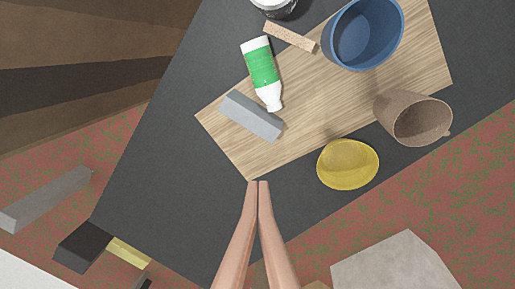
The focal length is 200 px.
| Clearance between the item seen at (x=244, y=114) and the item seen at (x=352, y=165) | 94 mm |
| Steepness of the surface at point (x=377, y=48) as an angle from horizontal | 89 degrees |
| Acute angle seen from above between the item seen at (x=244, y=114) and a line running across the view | 31 degrees |
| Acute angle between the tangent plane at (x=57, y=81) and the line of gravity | 0 degrees |
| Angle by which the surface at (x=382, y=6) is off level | 90 degrees |
